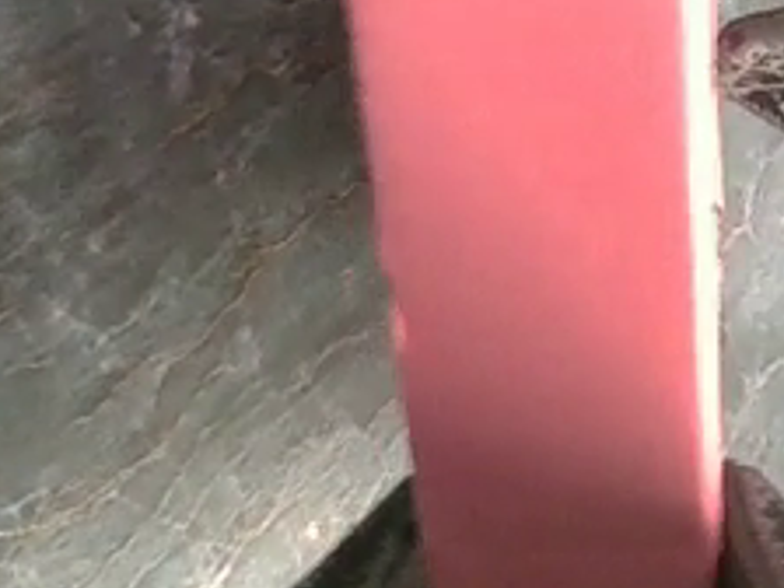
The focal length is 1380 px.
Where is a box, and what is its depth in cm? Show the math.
Position in the image: (547, 257)
Opposite edges: (385, 270), (717, 249)
Size in pixels = sqrt((717 - 385)^2 + (270 - 249)^2) = 333 px
True size: about 2.5 cm
Depth = focal length * true size / size in pixels = 1380 * 2.5 / 333 = 10.4 cm
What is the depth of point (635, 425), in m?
0.11
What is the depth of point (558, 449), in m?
0.11
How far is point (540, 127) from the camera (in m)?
0.10
